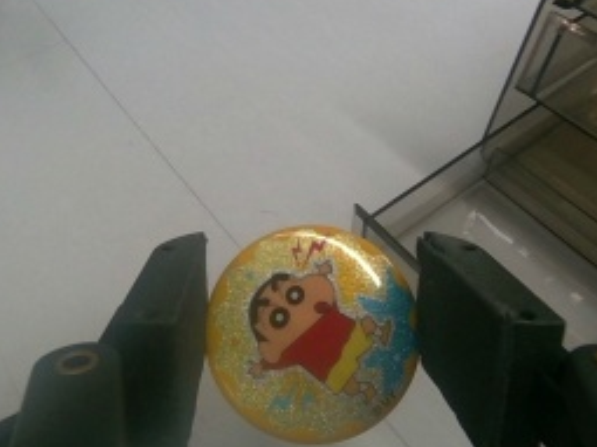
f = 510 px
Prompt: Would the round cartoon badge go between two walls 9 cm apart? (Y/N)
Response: Y

